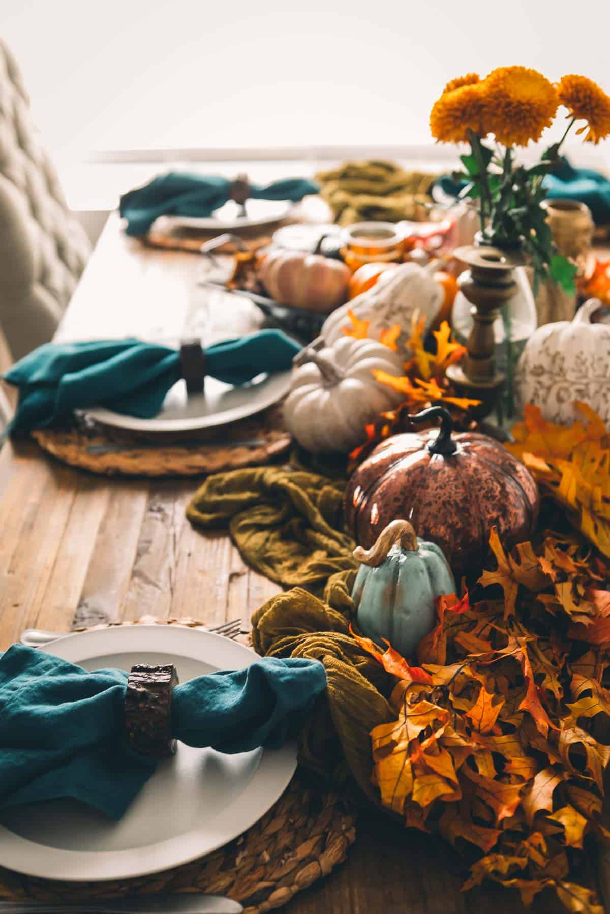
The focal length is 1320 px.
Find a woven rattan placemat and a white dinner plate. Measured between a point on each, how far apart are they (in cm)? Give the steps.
Woven rattan placemat: pixel (169, 448), depth ≈ 176.6 cm
White dinner plate: pixel (204, 406), depth ≈ 182.6 cm
Difference across the image ≈ 7.2 cm
Depth difference = 182.6 - 176.6 = 6.0 cm
Total distance = √(difference across the image² + depth difference²) = √(7.2² + 6.0²) = 9.4 cm
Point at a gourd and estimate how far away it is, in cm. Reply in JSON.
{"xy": [444, 491], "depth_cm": 144.6}
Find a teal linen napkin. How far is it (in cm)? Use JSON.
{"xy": [197, 197], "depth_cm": 245.2}
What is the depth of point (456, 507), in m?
1.44
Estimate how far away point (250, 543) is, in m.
1.57
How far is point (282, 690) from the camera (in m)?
1.25
